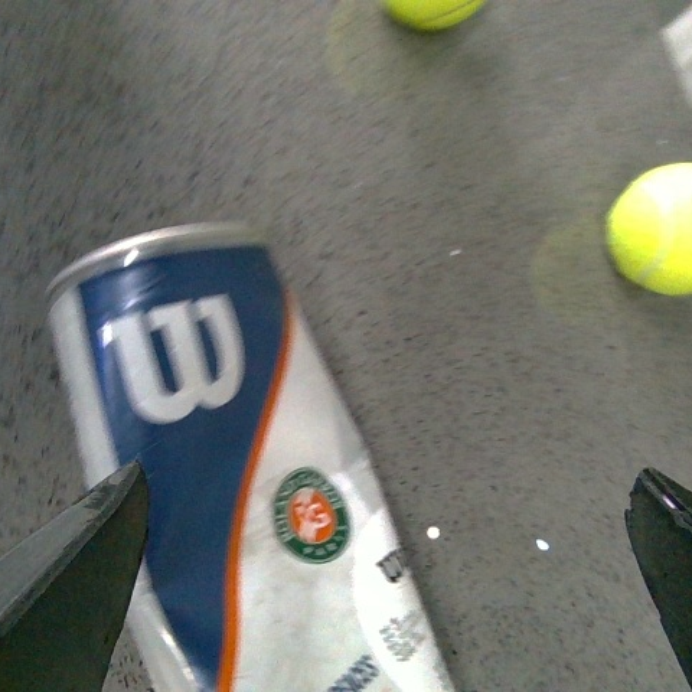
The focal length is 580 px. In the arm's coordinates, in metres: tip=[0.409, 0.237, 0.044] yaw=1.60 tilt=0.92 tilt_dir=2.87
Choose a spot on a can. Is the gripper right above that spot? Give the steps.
Can: at (277, 584)
Spot straight below the gripper: (264, 510)
Gap right in the picture: about 0.005 m
Gap up in the picture: about -0.020 m
Picture right, in the arm's axes = (cos(yaw), sin(yaw)) = (cos(1.60), sin(1.60)) = (-0.029, 1.000)
Picture up, in the arm's axes = (-sin(yaw), cos(yaw)) = (-1.000, -0.029)
Move = gap right * picture right + gap up * picture up = 0.005 * (-0.029, 1.000) + (-0.020) * (-1.000, -0.029) = (0.020, 0.006) m
Target = tip + move = (0.409, 0.237) + (0.020, 0.006) = (0.429, 0.243) m
Distance to move = sqrt(0.020^2 + 0.006^2) = 0.021 m
Lined up (within 0.02 m)? 0.021 >= 0.02, so no
